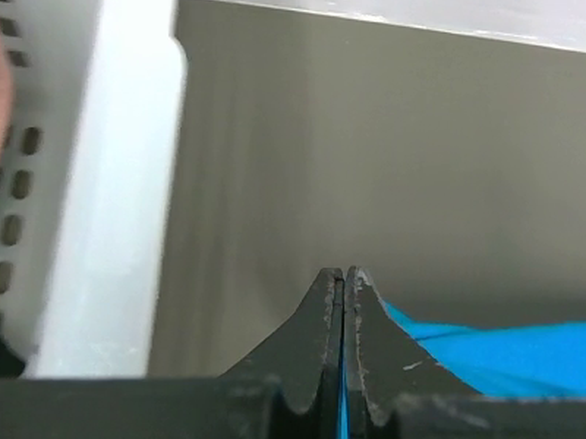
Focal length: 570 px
Tell me which of the spot at pixel (x=113, y=297) and the spot at pixel (x=223, y=161) sits nearer to the lens.

The spot at pixel (x=113, y=297).

What is the depth value of the spot at pixel (x=400, y=47)?

About 24.0 cm.

Is the spot at pixel (x=394, y=88) out past 10 cm from the camera? Return a boolean.

True

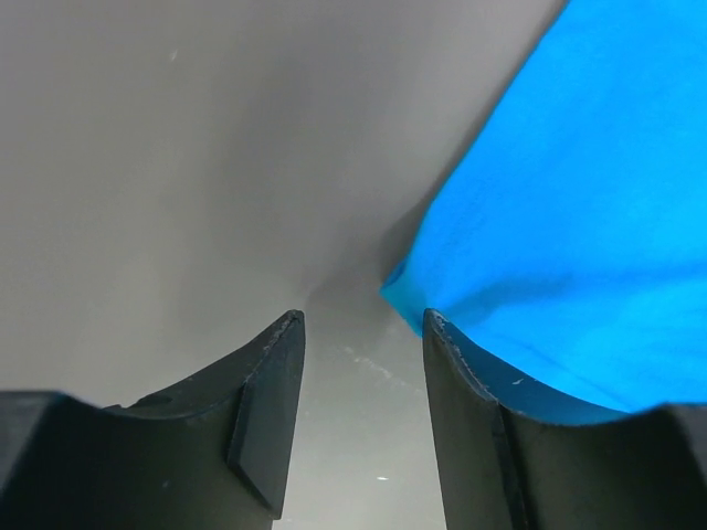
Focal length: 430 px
What is the depth value of the spot at pixel (x=275, y=158)?

About 14.8 cm.

Is the spot at pixel (x=407, y=400) out past 8 cm from the camera? Return a boolean.

True

